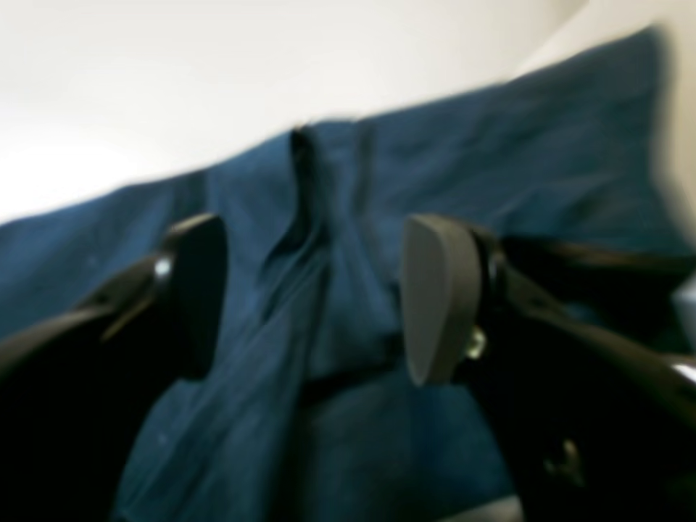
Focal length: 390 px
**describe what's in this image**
Two dark gripper fingers are in front of a creased piece of dark blue fabric on a pale surface.

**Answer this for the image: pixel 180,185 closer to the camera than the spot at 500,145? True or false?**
true

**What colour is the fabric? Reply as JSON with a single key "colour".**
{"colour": "dark blue"}

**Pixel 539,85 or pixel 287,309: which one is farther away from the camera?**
pixel 539,85

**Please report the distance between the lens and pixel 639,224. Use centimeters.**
25

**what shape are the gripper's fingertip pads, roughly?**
flat, rounded rectangles

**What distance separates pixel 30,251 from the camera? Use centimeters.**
17

